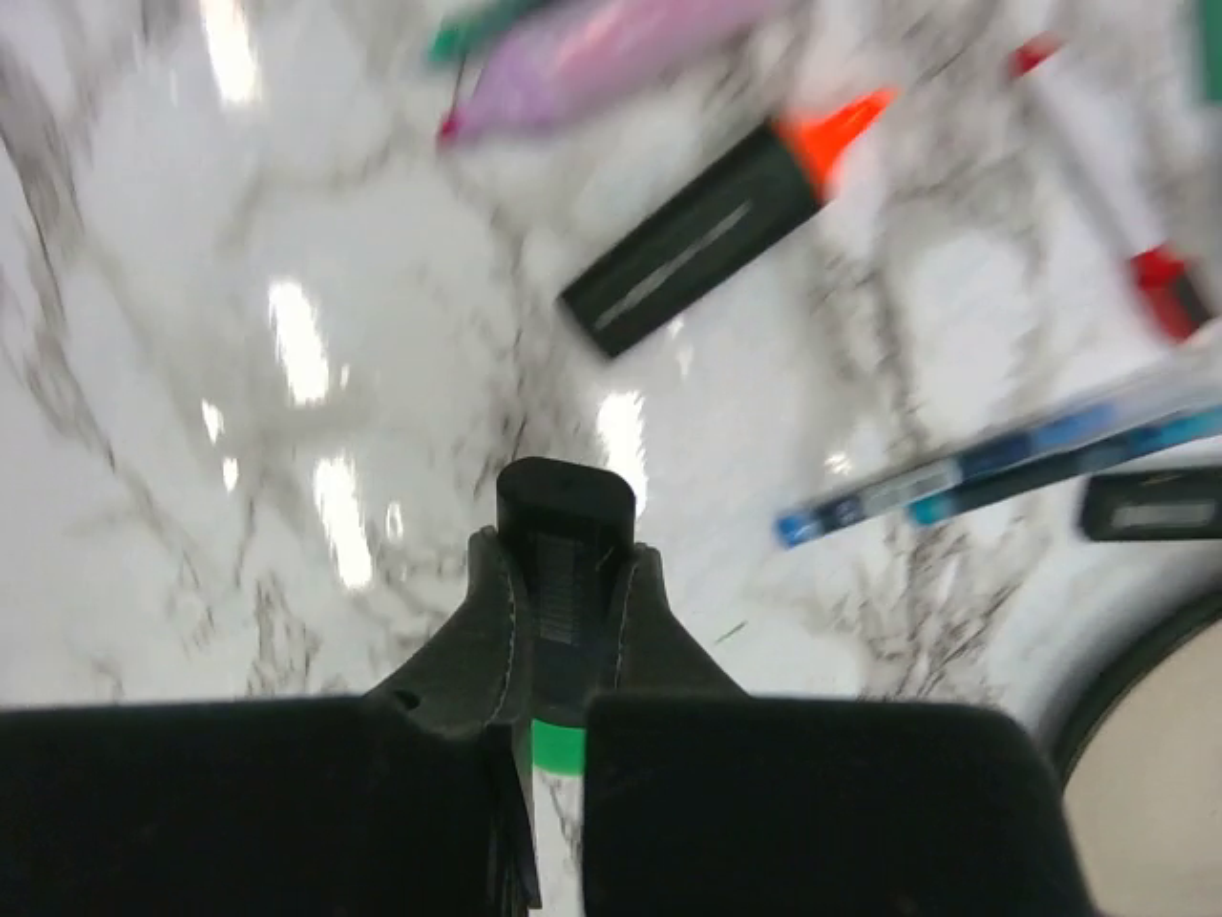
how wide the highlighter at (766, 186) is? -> roughly 0.025 metres
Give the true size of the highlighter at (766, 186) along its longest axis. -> roughly 0.098 metres
